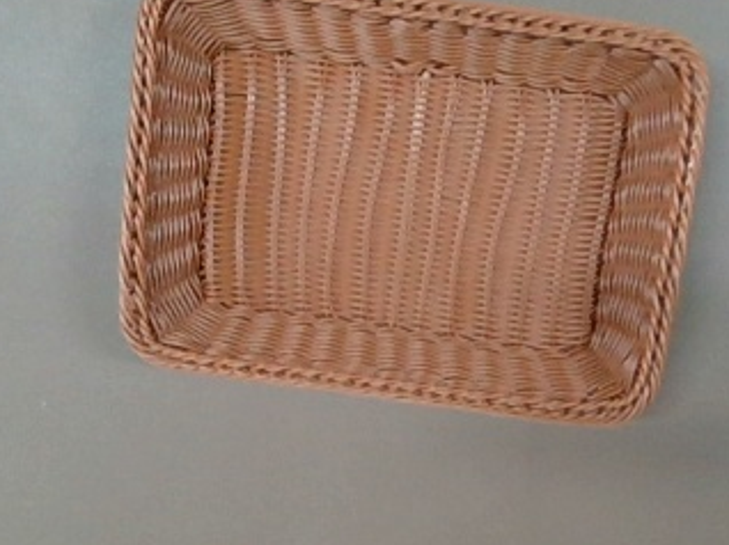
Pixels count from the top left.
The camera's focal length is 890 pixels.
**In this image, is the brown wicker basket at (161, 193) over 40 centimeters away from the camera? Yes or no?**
Yes

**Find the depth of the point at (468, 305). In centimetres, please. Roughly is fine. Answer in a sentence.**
The z-distance from the camera to the point at (468, 305) is 61 centimeters.

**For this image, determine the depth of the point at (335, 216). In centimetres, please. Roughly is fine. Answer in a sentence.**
In camera coordinates, the point at (335, 216) has a depth of 61 centimeters.

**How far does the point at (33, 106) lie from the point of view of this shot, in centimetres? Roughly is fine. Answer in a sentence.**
Looking through the camera, the point at (33, 106) is about 62 centimeters away.

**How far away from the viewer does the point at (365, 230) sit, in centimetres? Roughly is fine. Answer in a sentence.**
The depth of the point at (365, 230) is 61 centimeters.

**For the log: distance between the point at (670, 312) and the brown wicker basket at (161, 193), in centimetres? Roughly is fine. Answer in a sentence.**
The Euclidean distance from the point at (670, 312) to the brown wicker basket at (161, 193) measures 33 centimeters.

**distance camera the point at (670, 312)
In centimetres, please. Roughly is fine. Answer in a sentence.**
Along the camera's viewing axis, the point at (670, 312) is 55 centimeters out.

